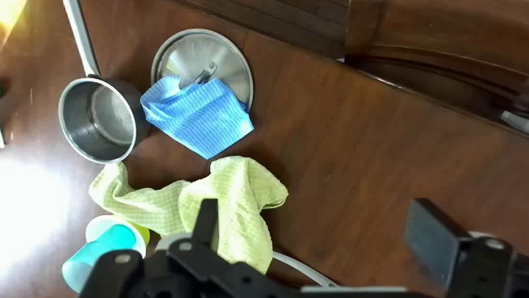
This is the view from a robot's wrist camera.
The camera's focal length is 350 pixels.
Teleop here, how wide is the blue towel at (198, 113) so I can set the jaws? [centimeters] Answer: around 16.2 centimeters
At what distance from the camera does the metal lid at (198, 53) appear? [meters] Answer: around 0.609 meters
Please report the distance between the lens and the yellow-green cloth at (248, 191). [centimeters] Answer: around 60.5 centimeters
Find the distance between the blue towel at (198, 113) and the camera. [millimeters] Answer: around 585 millimeters
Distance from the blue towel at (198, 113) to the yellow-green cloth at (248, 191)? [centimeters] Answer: around 15.7 centimeters
